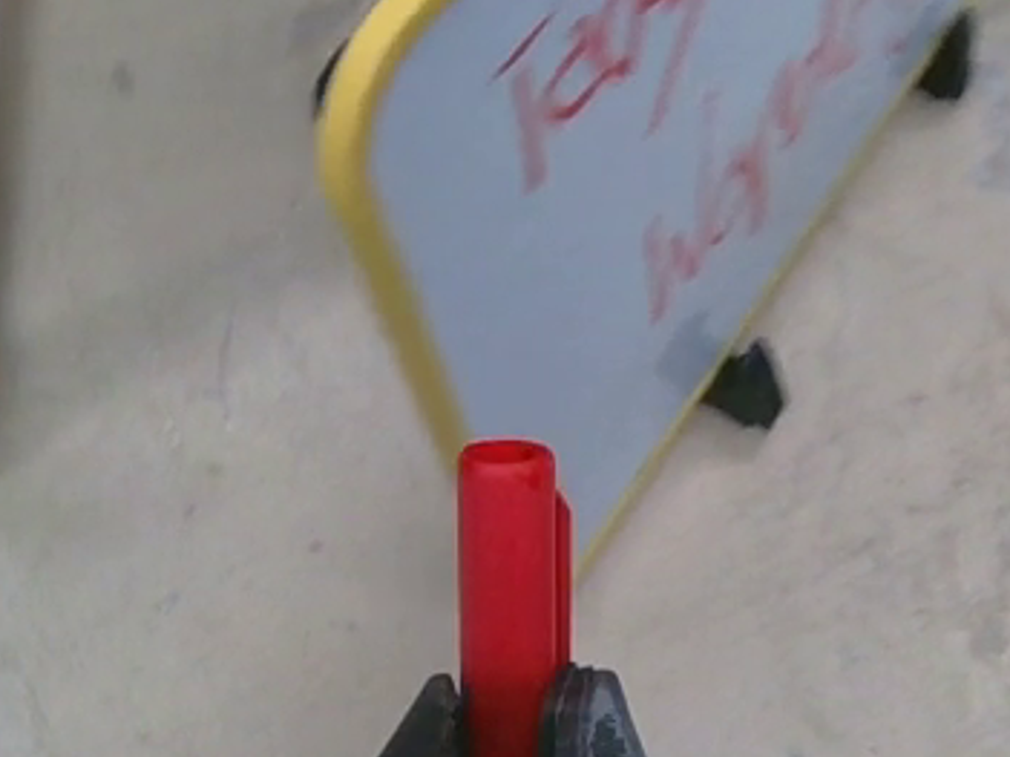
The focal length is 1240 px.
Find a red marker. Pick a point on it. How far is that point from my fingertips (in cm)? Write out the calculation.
Where the fingertips would meet: pixel (531, 689), depth ~ 14.8 cm
Red marker: pixel (513, 516), depth ~ 13.3 cm
Ahead = object depth - fingertip depth = 13.3 - 14.8 = -1.5 cm
Right of the fingertips ~ -0.1 cm
Down from the fingertips ~ -2.1 cm
Distance = sqrt(ahead**2 + right**2 + down**2) = sqrt((-1.5)**2 + (-0.1)**2 + (-2.1)**2) = 2.6 cm
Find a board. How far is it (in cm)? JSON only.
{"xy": [625, 73], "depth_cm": 22.5}
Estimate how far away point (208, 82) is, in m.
0.377
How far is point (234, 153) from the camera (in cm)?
37.4
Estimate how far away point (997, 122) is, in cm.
44.7
